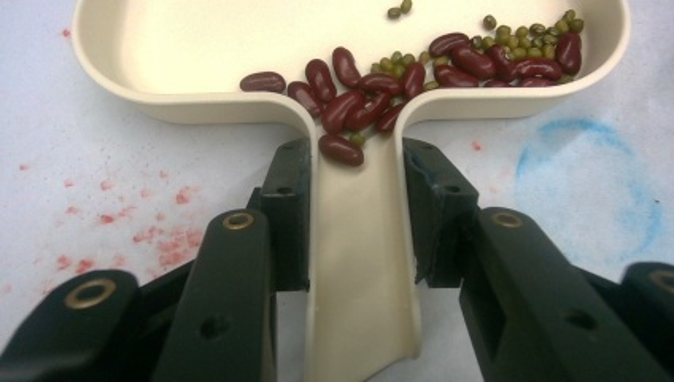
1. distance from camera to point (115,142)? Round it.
0.12 m.
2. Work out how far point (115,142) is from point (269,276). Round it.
0.09 m.
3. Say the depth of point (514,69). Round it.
0.12 m.
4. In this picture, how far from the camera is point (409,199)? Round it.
0.09 m.
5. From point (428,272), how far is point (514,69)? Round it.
0.08 m.
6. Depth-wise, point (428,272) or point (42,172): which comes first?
Point (428,272).
